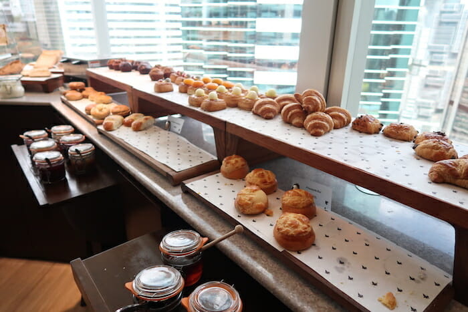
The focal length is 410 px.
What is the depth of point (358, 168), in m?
0.788
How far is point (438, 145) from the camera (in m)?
0.824
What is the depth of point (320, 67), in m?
1.307
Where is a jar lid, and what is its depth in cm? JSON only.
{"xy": [158, 283], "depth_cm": 77.3}
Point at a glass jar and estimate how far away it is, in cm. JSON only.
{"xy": [184, 253], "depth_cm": 84.0}
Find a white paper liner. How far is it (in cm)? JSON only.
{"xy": [164, 147], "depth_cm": 136.2}
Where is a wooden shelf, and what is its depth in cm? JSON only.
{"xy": [65, 186], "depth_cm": 134.8}
